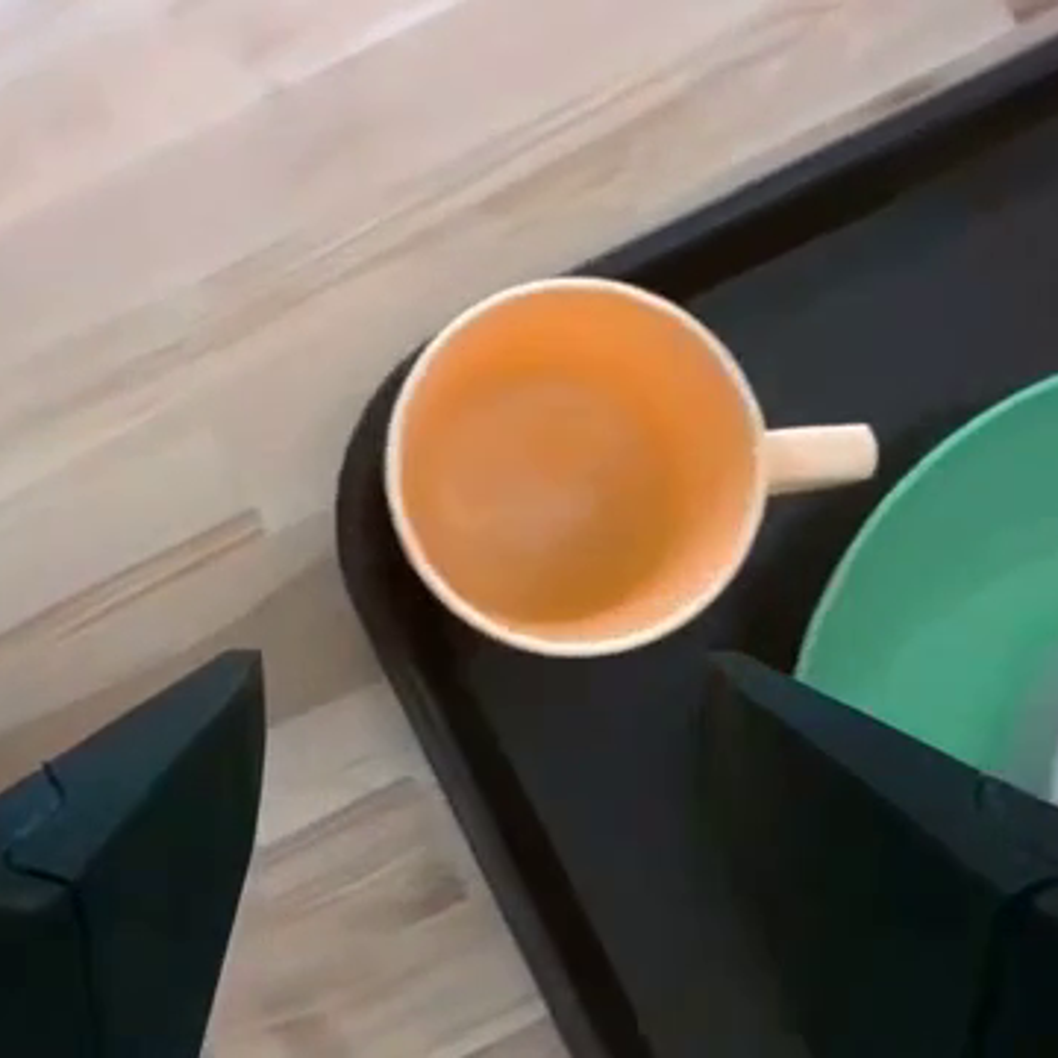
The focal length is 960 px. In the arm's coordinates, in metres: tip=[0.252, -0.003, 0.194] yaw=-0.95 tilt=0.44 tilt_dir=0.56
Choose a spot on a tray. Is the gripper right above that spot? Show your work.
Tray: at (980, 248)
Where the gripper would land: (429, 653)
Error right in the picture: about 0.179 m
Error up in the picture: about 0.129 m
Picture right, in the arm's axes = (cos(yaw), sin(yaw)) = (cos(-0.95), sin(-0.95)) = (0.582, -0.813)
Picture up, in the arm's axes = (-sin(yaw), cos(yaw)) = (0.813, 0.582)
Move = error right * picture right + error up * picture up = 0.179 * (0.582, -0.813) + 0.129 * (0.813, 0.582) = (0.209, -0.070) m
Target = tip + move = (0.252, -0.003) + (0.209, -0.070) = (0.461, -0.073) m
Distance to move = sqrt(0.209^2 + (-0.070)^2) = 0.220 m
Lined up (within 0.02 m)? 0.220 >= 0.02, so no
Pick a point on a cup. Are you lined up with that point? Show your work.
Cup: at (589, 465)
Where the gripper would land: (429, 653)
Error right in the picture: about 0.050 m
Error up in the picture: about 0.059 m
Picture right, in the arm's axes = (cos(yaw), sin(yaw)) = (cos(-0.95), sin(-0.95)) = (0.582, -0.813)
Picture up, in the arm's axes = (-sin(yaw), cos(yaw)) = (0.813, 0.582)
Move = error right * picture right + error up * picture up = 0.050 * (0.582, -0.813) + 0.059 * (0.813, 0.582) = (0.077, -0.006) m
Target = tip + move = (0.252, -0.003) + (0.077, -0.006) = (0.329, -0.009) m
Distance to move = sqrt(0.077^2 + (-0.006)^2) = 0.077 m
Lined up (within 0.02 m)? 0.077 >= 0.02, so no
